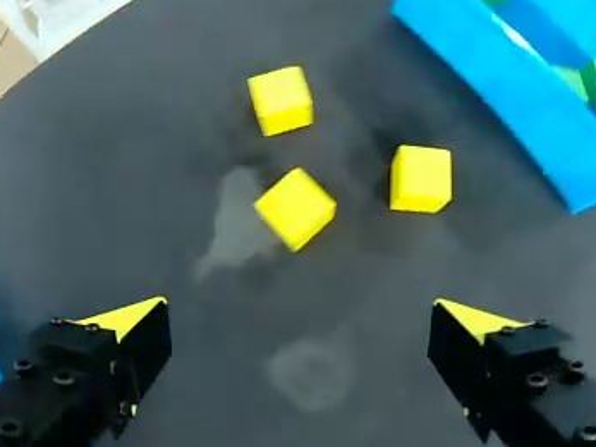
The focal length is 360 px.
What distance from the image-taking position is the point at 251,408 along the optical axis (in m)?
0.196

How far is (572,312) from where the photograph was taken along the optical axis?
19.4cm

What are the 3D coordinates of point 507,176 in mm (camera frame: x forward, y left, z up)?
(221, -146, 29)

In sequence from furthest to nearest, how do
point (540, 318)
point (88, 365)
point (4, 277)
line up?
point (4, 277), point (540, 318), point (88, 365)

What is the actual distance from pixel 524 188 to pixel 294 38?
0.207 m

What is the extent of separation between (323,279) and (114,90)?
0.725ft

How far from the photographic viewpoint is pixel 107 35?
0.890 ft

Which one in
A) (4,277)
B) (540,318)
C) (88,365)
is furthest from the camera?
(4,277)

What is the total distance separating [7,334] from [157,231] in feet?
0.543

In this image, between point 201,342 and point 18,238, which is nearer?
point 201,342

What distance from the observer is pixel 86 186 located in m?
0.236

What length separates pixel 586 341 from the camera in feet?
0.615

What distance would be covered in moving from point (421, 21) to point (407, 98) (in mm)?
65

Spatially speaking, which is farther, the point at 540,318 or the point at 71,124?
the point at 71,124

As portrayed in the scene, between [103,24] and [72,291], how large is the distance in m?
0.247

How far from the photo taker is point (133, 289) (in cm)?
21.7

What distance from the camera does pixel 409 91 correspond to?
240 mm

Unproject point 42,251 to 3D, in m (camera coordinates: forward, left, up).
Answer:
(0.225, 0.194, -0.029)

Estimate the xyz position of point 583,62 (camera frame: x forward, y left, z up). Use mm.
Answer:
(235, -270, 138)

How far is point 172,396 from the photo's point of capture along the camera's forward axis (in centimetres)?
20.0

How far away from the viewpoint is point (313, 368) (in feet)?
0.658

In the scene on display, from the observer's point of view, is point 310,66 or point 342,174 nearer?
point 342,174

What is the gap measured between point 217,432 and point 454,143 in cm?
24.4
